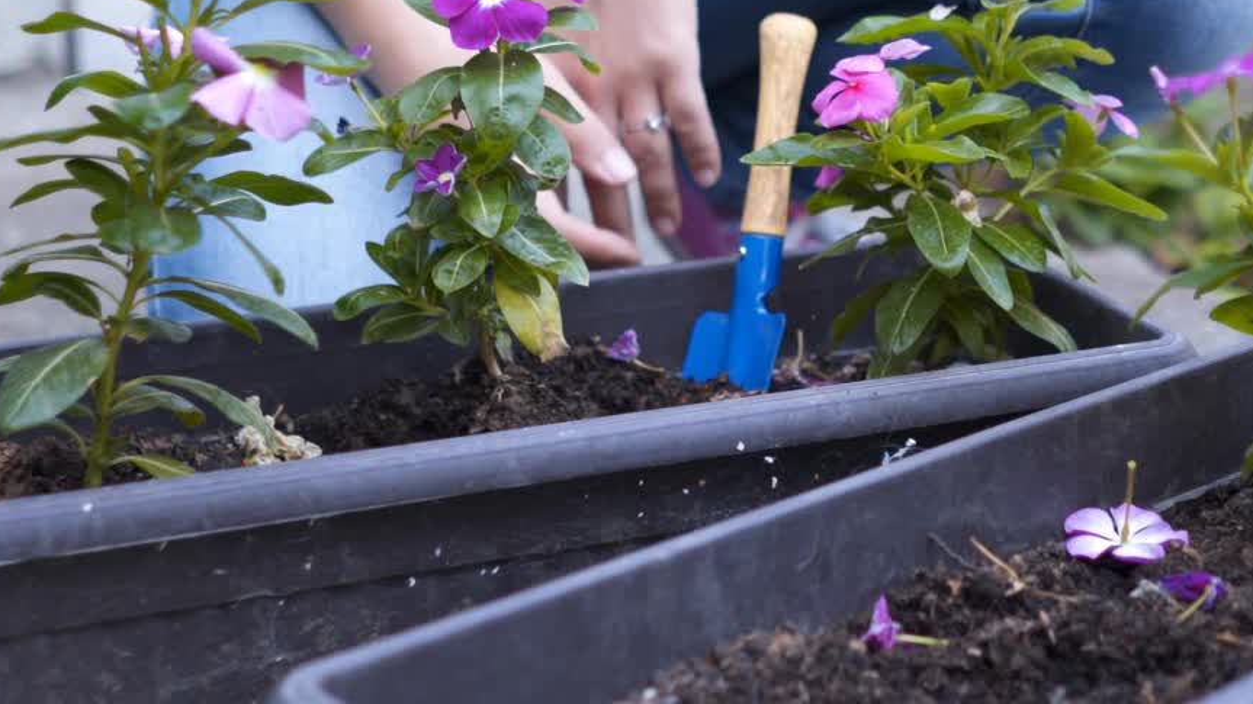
How far from the camera would you say the garden trowel is? Round it. Don't use digits.

One hundred eleven centimetres.

Depth of the wooden trowel handle from the viewer? Round it. Don't use digits.

One hundred ten centimetres.

What's the depth to point <970, 389>? Round it. Don't use digits.

Ninety-eight centimetres.

Point <186, 67> vs point <651, 68>, which is nearer the lens?

Point <186, 67>.

Compute the depth of point <597, 304> in camera coordinates. Round it. Don't use digits.

One hundred thirteen centimetres.

The garden trowel near <762, 222> from the wooden trowel handle near <776, 115>, distance? Round it. Don't use digits.

Five centimetres.

Estimate the real-world distance between point <651, 68> and point <970, 389>. Round it. Don't use digits.

Twenty-eight centimetres.

